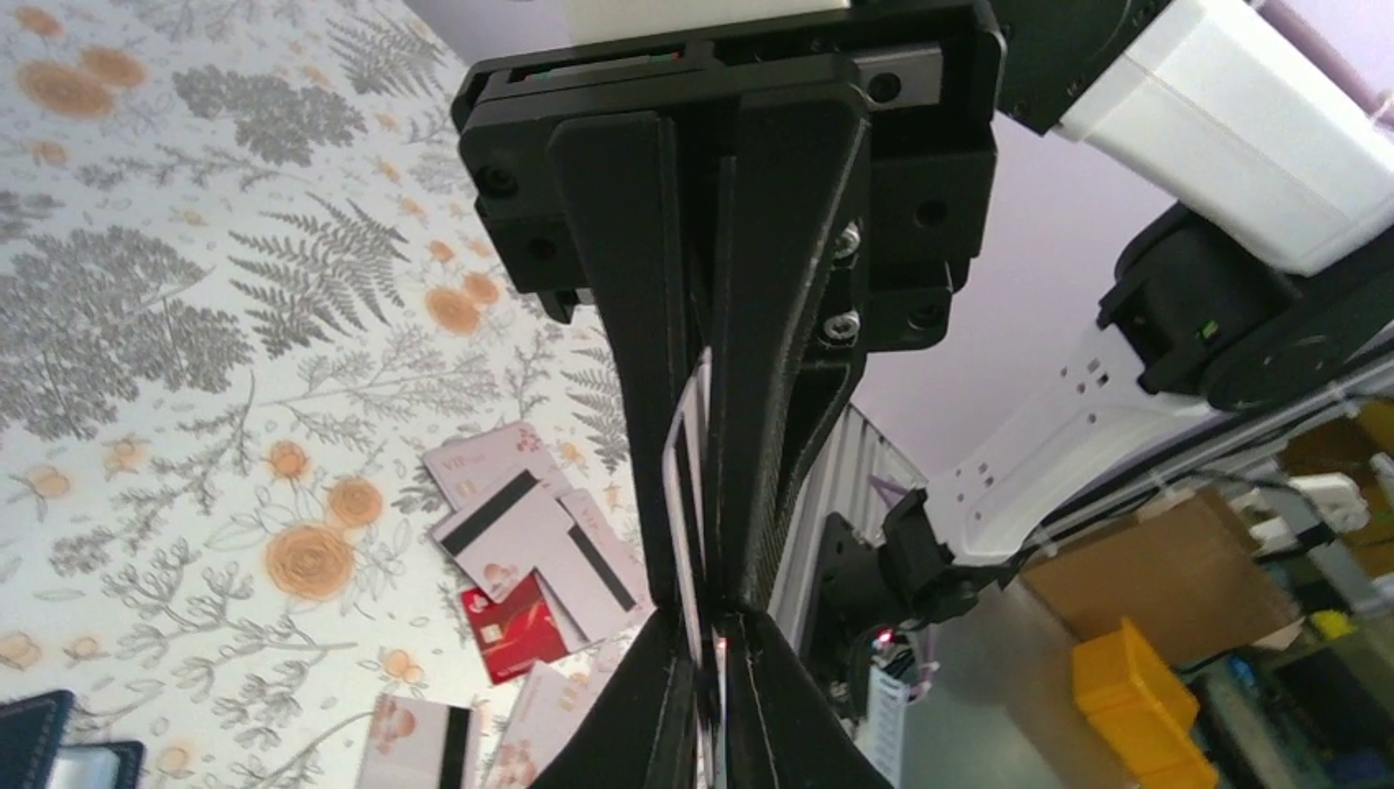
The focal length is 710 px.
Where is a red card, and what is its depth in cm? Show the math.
Location: (515, 623)
Endpoints: (475, 639), (549, 611)
Size in pixels = sqrt((549 - 475)^2 + (639 - 611)^2) = 79 px
True size ≈ 4.7 cm
Distance from the camera = focal length * true size / size in pixels = 710 * 4.7 / 79 = 42.2 cm
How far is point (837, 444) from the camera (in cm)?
79.3
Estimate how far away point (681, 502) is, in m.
0.09
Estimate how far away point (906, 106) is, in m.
0.13
